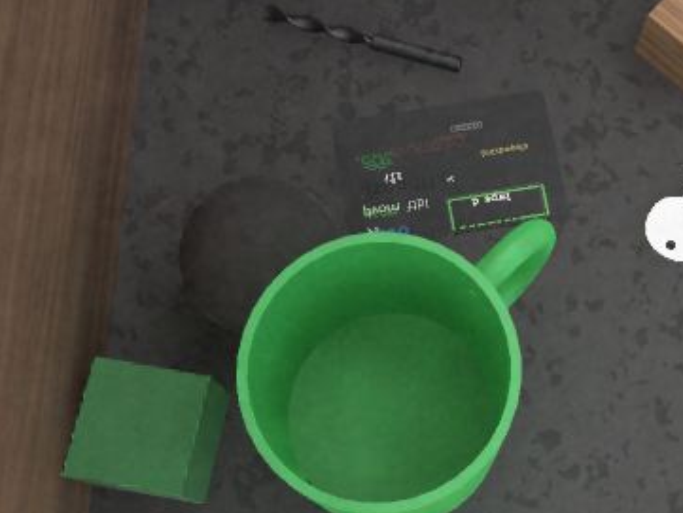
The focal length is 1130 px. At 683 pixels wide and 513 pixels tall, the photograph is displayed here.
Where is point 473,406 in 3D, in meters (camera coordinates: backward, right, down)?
(-0.412, 0.048, 0.055)

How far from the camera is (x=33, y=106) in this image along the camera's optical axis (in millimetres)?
350

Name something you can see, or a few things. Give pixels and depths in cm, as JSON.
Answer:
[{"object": "ball", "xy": [248, 243], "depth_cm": 38.1}, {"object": "block", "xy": [146, 430], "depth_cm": 38.4}]

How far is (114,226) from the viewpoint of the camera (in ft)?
1.433

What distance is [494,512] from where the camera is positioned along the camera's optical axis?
1.329 feet

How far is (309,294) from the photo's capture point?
1.187ft

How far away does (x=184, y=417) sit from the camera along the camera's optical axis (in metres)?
0.384

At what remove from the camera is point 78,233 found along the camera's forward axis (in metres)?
0.396

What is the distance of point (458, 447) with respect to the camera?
1.340 feet

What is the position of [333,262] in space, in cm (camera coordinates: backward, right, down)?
(-34.6, -0.2, 0.2)

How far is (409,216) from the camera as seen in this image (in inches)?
17.21
